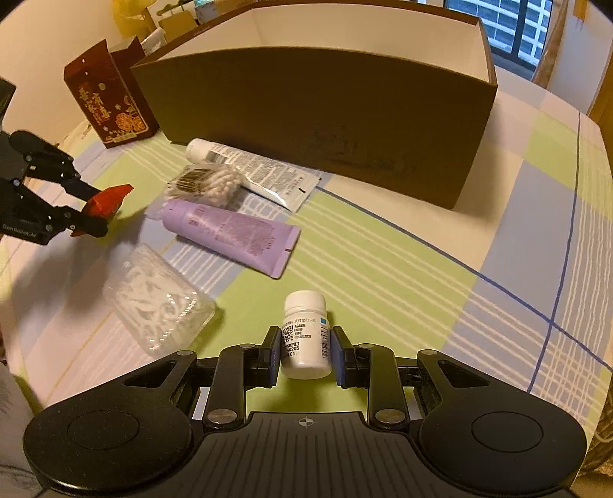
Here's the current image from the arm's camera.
Q1. i need the depth for the spot at pixel (537,341)
Answer in m.
A1. 0.151

Q2. i need the depth for the tabletop @ (422,291)
Answer in m.
A2. 0.186

Q3. i need the depth for the brown box @ (314,126)
Answer in m.
A3. 0.208

Q4. i need the depth for the spot at pixel (308,77)
Answer in m.
A4. 0.167

Q5. i need the depth for the small white bottle @ (305,337)
Answer in m.
A5. 0.119

Q6. i need the depth for the spot at pixel (314,307)
Answer in m.
A6. 0.129

Q7. camera to the spot at pixel (401,239) distance pls
Answer in m.
A7. 0.207

